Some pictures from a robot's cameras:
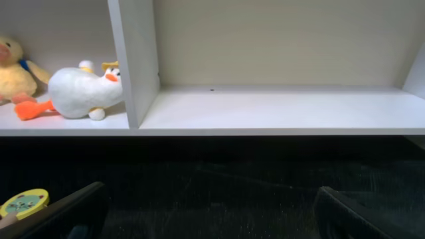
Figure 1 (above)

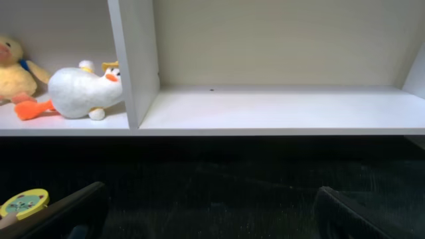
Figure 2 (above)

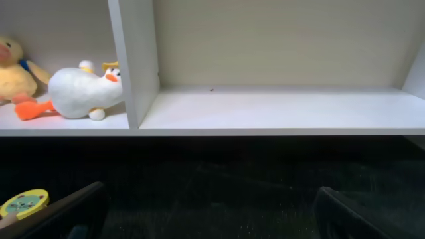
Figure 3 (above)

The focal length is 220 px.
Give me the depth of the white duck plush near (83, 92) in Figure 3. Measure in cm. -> 31.3
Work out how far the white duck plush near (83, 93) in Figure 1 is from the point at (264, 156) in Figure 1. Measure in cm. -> 31.7
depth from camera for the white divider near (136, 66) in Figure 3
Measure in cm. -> 31.6
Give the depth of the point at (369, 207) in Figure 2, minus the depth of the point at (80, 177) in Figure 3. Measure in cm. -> -5.1
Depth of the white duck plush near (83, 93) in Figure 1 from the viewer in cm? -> 31.4
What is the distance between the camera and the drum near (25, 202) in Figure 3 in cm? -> 28.2
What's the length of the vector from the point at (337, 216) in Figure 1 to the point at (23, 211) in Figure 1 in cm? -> 34.4
